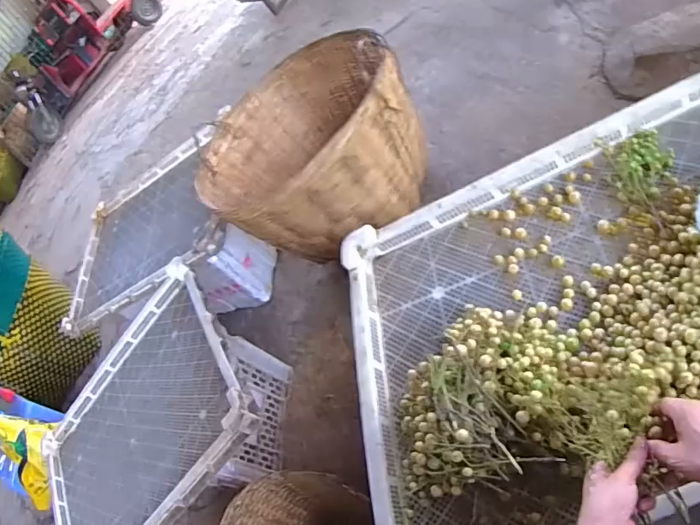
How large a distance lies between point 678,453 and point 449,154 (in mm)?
1182

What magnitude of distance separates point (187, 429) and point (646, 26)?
1.574 metres

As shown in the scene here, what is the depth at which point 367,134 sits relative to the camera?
109.0cm

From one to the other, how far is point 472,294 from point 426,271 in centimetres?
10.2

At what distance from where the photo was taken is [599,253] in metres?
0.705

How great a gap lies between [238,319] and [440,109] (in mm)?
954

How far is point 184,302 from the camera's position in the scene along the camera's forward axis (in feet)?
4.436

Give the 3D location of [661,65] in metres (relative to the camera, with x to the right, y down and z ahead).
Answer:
(0.793, -0.506, 1.118)

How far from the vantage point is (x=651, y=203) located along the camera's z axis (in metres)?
0.669

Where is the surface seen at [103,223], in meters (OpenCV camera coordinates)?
(-1.059, -0.135, 2.065)

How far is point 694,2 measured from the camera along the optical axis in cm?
116.1

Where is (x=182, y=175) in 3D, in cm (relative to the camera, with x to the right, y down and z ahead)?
(-60.7, -28.9, 179.9)

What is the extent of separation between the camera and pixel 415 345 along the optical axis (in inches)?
32.37

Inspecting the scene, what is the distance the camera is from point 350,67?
58.61 inches

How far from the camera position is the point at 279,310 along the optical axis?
1.649 metres

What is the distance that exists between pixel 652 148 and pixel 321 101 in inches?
42.76

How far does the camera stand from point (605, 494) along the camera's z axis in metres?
0.401
